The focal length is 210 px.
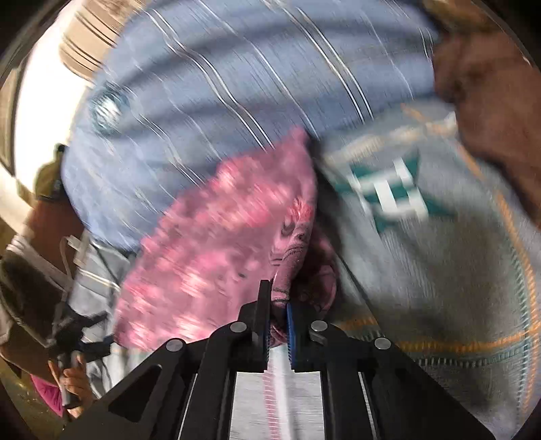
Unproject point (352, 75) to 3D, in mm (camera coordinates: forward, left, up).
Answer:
(191, -100, 195)

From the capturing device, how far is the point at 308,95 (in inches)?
8.83

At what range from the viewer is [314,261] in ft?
0.445

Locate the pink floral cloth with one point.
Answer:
(216, 244)

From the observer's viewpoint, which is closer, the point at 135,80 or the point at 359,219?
the point at 359,219

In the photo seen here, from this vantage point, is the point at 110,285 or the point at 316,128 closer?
the point at 316,128

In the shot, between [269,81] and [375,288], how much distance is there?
26.5 cm

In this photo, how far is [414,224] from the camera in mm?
116

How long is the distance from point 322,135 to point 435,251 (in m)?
0.219

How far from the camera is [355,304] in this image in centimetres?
11.3

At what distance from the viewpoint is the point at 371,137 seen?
0.620 feet

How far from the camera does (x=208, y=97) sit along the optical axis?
24.9cm

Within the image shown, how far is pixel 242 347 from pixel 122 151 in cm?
46.1

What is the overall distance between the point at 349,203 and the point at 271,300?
102mm

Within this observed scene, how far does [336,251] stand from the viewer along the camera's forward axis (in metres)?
0.142

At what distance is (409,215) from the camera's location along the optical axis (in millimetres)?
122

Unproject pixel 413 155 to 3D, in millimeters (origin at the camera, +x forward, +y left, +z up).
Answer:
(141, -122, 66)

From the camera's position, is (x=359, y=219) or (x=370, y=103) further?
(x=370, y=103)
